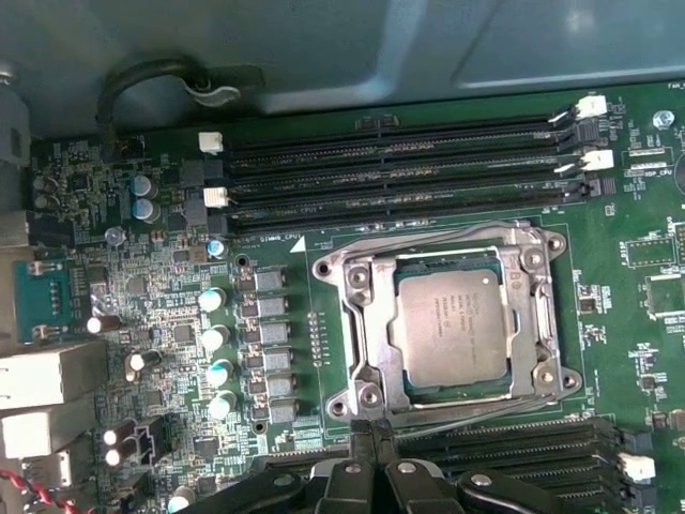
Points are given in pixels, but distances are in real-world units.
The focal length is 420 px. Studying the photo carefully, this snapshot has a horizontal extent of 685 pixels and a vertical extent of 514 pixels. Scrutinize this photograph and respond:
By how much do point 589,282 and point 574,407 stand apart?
5.1 cm

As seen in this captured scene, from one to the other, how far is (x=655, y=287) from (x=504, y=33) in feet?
0.396

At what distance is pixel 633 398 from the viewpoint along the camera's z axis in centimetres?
17.1

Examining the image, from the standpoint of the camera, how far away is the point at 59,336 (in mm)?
163

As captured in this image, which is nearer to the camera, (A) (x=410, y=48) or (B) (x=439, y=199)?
(A) (x=410, y=48)

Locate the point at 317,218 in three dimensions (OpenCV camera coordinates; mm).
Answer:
(-10, -17, 169)

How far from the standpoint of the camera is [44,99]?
138 mm

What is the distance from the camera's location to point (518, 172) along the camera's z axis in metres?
0.169

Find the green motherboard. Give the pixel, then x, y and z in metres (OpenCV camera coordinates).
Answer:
[632, 354], at (0.118, 0.038, 0.171)

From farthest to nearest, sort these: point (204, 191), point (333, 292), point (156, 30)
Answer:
point (333, 292) > point (204, 191) > point (156, 30)

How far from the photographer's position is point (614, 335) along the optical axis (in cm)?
17.1

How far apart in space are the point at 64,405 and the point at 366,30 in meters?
0.161

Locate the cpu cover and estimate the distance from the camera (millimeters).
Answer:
(541,304), 165 millimeters

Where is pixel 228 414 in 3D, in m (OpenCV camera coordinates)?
(-0.045, 0.061, 0.168)

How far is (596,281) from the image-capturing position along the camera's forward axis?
0.563ft

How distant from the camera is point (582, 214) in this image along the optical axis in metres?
0.172

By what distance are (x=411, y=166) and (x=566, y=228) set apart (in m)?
0.069

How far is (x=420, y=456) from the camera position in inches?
6.49

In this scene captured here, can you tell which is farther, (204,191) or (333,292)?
(333,292)
